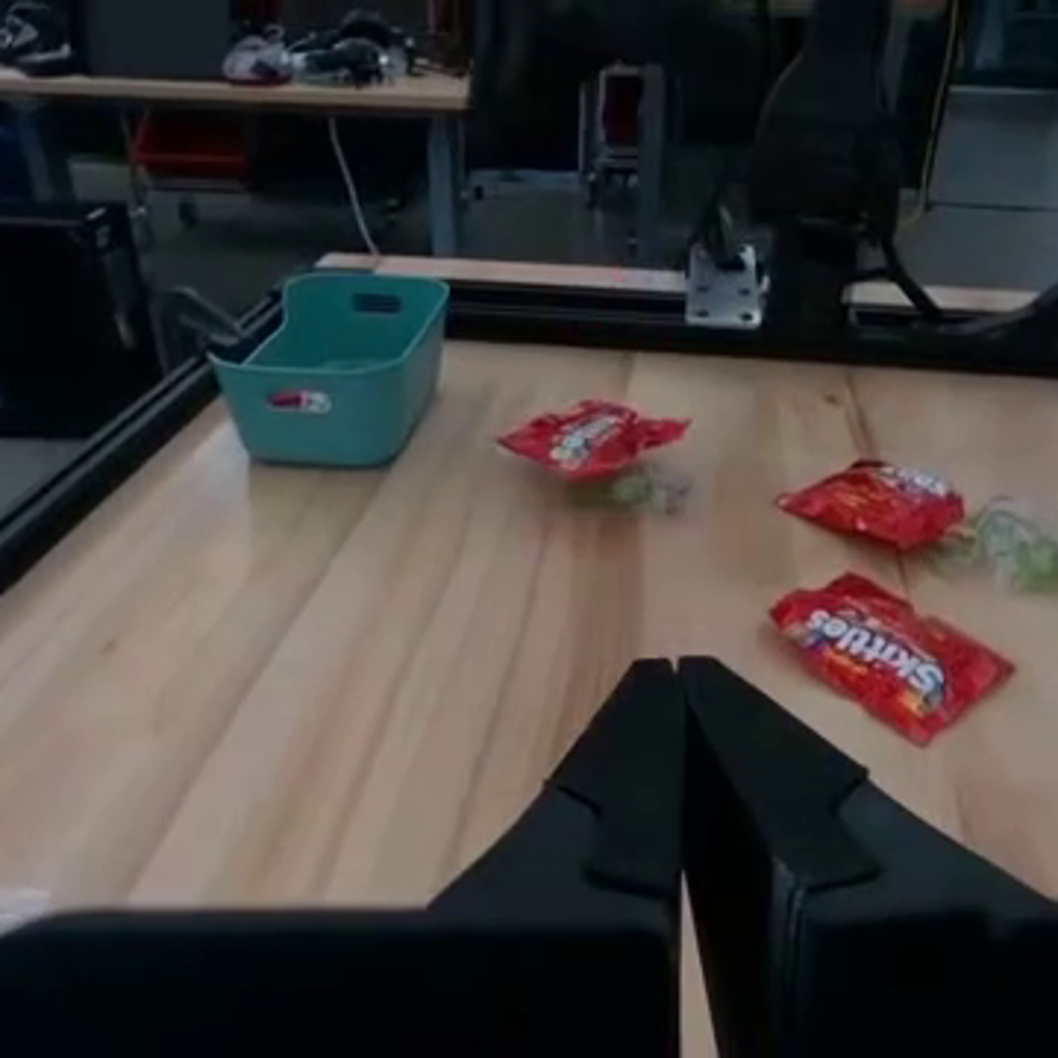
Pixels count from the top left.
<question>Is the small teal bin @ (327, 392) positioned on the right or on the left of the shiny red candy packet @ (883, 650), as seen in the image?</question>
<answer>Left.</answer>
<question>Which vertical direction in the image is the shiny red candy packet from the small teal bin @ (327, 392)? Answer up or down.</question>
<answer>Down.</answer>
